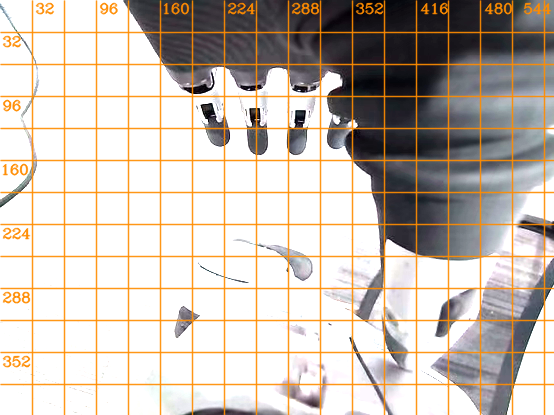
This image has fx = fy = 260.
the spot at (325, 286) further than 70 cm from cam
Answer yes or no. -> No
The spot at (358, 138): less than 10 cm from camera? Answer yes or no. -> Yes
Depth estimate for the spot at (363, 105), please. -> Around 5.7 cm
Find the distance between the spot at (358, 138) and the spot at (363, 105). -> Around 0.9 cm
